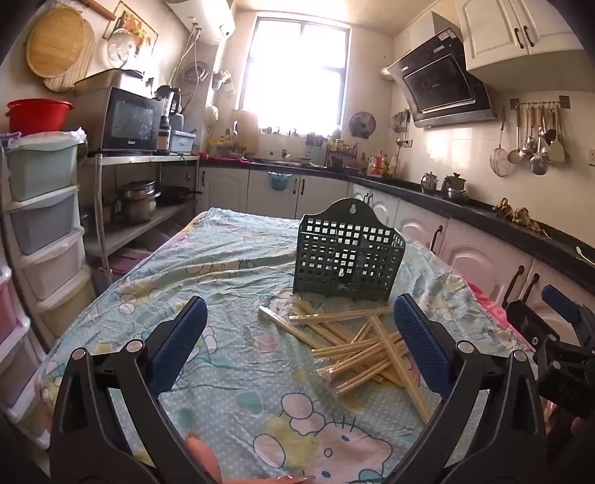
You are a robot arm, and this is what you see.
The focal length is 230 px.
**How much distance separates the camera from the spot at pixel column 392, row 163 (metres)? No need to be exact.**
1.9 metres

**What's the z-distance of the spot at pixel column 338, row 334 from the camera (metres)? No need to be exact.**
0.3 metres

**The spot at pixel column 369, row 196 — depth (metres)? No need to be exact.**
1.4 metres

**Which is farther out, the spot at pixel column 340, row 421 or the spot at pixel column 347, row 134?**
The spot at pixel column 347, row 134

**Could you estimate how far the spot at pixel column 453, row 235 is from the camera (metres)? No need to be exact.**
0.7 metres

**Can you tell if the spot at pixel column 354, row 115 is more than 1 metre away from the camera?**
Yes

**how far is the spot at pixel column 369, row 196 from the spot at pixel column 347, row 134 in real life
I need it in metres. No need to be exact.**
1.1 metres

